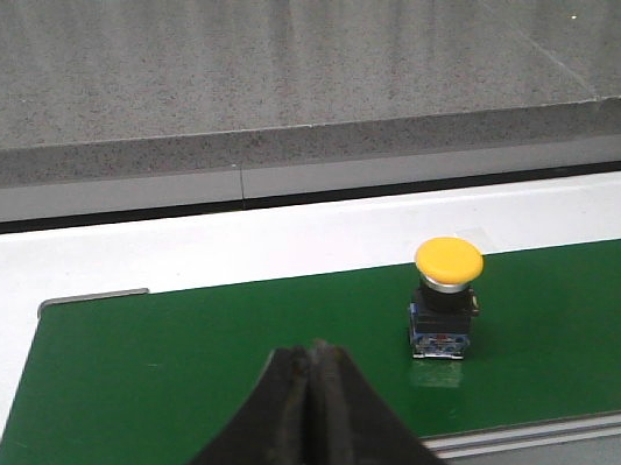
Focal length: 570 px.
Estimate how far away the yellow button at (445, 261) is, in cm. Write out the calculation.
Real span ~ 3.7 cm
Opposite edges: (416, 261), (482, 261)
Span in pixels = 482 - 416 = 66 px
Depth = focal length * real span / span in pixels = 570 * 3.7 / 66 = 32.0 cm
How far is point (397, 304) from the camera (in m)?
0.408
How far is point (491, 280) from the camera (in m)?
0.424
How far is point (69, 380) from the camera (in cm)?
36.5
